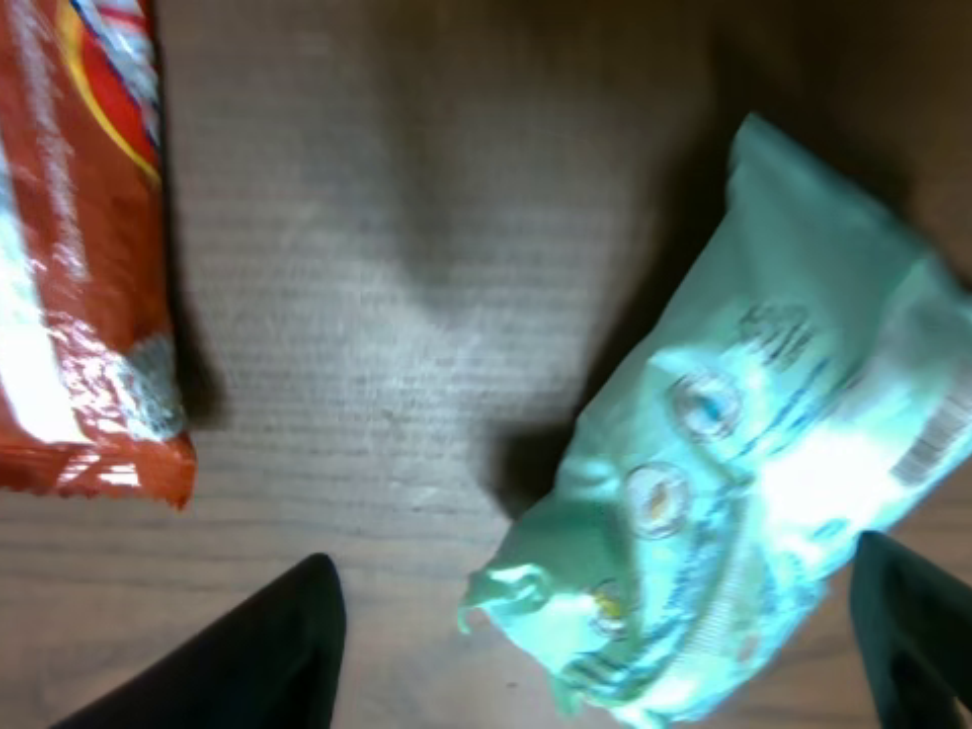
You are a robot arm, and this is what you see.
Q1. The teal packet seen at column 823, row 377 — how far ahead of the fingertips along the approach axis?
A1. 0.02 m.

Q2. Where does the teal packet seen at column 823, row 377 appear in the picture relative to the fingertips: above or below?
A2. Above.

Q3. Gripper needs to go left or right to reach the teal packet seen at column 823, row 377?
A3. Right.

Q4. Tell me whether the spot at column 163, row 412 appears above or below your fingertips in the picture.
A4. Above.

